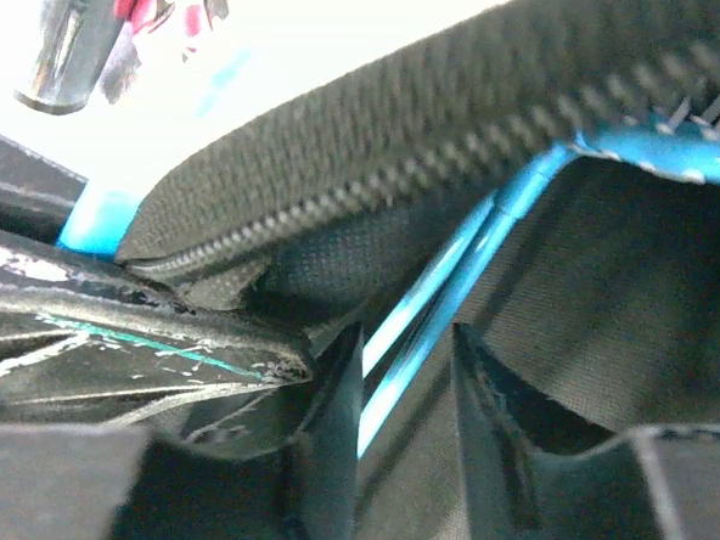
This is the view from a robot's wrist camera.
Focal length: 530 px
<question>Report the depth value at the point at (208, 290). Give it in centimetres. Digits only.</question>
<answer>8.7</answer>
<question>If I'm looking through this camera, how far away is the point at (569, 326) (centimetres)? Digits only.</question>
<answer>17.0</answer>
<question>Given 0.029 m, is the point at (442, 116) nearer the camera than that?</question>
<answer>no</answer>
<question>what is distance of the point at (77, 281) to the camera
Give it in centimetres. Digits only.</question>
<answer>8.0</answer>
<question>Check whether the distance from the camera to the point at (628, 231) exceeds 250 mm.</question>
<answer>no</answer>
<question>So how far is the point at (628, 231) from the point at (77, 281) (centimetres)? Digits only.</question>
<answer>14.7</answer>
